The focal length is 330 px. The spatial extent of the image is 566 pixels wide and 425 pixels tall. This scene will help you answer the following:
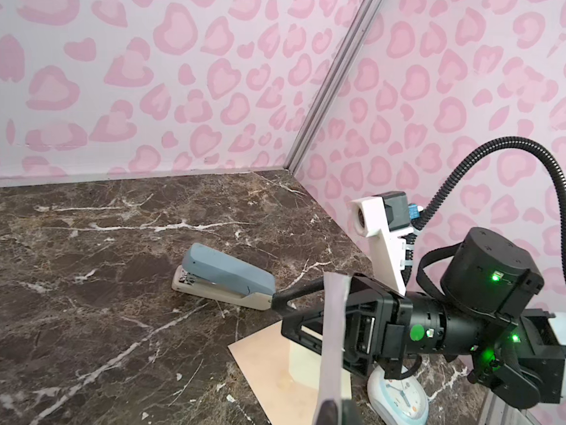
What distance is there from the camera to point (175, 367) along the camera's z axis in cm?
42.6

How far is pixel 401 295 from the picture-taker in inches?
10.39

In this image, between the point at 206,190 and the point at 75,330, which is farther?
the point at 206,190

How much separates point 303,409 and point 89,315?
29.4 cm

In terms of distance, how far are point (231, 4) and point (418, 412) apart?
2.291 feet

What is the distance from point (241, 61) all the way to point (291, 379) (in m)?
0.545

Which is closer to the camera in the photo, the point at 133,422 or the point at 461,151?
the point at 133,422

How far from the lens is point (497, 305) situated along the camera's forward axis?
262 millimetres

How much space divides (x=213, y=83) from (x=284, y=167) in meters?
0.350

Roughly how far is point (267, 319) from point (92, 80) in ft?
1.390

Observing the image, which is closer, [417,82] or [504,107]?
[504,107]

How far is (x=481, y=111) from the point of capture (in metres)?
0.640

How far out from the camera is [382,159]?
0.802m

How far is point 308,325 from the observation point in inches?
10.65

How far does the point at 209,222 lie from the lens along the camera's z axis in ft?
2.117

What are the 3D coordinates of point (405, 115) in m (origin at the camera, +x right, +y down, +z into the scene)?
(0.293, -0.213, 0.751)

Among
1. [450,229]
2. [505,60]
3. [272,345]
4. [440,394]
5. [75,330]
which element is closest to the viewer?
[75,330]

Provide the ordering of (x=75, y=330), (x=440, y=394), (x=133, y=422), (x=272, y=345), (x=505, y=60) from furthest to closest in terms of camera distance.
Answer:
1. (x=505, y=60)
2. (x=440, y=394)
3. (x=272, y=345)
4. (x=75, y=330)
5. (x=133, y=422)

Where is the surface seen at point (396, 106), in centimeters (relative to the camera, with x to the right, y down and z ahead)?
(27.3, -23.6, 76.2)

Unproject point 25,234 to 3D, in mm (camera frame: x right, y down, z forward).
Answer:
(-327, 29, 485)

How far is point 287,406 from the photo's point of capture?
17.28 inches

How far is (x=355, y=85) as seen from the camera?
0.828 meters

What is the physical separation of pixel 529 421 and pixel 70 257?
0.879 meters
